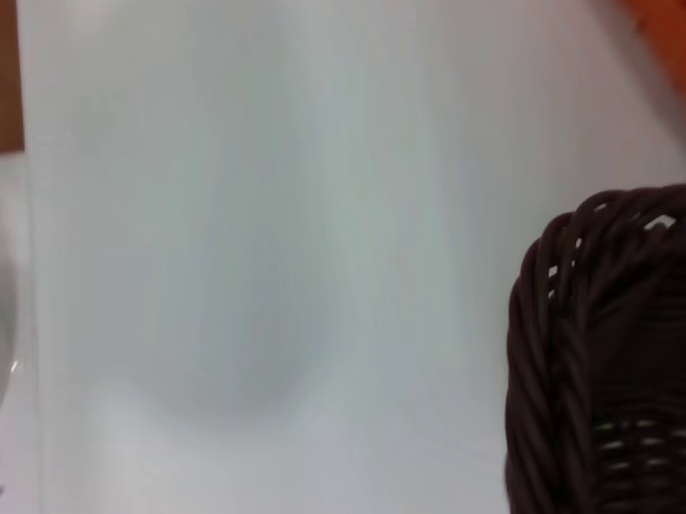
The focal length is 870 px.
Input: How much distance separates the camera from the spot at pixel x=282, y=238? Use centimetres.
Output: 32.6 centimetres
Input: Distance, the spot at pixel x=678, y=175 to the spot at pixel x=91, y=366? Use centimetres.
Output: 22.5 centimetres
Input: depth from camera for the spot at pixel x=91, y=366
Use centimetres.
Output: 32.1 centimetres
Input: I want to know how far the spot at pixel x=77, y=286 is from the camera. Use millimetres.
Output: 327 millimetres
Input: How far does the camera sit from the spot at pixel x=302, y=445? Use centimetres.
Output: 31.0 centimetres
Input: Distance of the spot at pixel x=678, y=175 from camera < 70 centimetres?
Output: yes
